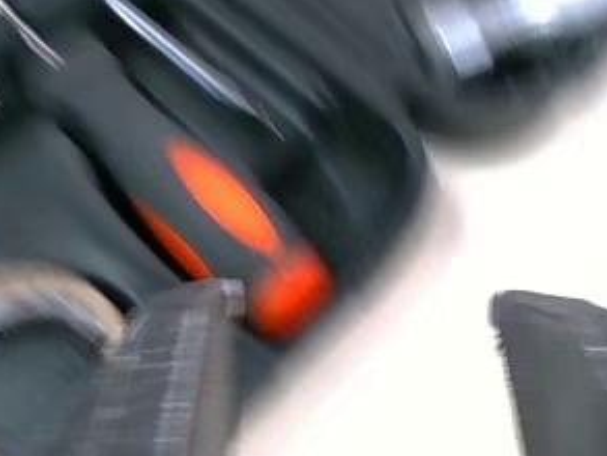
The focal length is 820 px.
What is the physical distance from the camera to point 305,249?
0.179 m

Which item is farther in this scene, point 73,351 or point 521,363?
point 73,351

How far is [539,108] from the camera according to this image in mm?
202

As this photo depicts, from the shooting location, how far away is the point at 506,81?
0.666 ft

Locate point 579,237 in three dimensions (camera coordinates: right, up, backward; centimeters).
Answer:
(6.3, -0.2, -18.8)

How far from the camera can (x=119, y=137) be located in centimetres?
18.6

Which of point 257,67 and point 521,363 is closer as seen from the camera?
point 521,363

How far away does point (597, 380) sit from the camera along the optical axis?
7.8 cm

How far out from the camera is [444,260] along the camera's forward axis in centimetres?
18.5

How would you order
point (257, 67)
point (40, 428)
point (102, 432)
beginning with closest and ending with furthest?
point (102, 432), point (40, 428), point (257, 67)

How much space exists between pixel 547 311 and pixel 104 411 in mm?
51

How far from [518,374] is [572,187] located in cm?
10.8

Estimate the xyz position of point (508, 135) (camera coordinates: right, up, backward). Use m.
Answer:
(0.050, 0.022, -0.200)

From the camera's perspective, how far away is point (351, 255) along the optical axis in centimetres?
17.8

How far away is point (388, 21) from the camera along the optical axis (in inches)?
7.96

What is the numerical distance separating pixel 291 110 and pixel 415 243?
44 millimetres

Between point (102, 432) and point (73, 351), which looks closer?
point (102, 432)

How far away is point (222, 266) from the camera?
0.574 ft

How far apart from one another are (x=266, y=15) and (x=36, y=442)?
0.363 ft

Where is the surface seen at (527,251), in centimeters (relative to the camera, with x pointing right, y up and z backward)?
(5.1, -0.5, -18.6)

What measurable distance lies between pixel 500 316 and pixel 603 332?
19 mm

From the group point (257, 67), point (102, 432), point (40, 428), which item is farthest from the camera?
point (257, 67)

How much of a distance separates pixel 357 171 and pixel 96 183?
0.059 m
